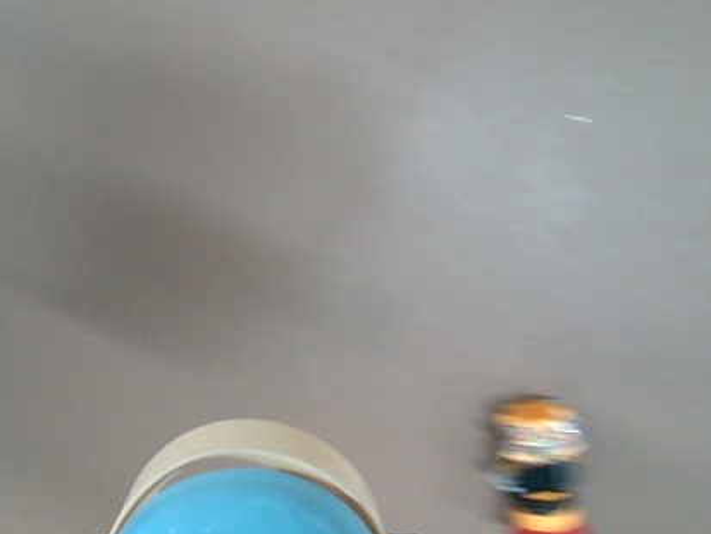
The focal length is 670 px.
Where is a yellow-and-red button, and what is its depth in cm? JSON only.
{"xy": [539, 474], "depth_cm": 33.7}
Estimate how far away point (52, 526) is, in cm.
39.2
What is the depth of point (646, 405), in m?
0.351
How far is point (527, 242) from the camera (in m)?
0.330
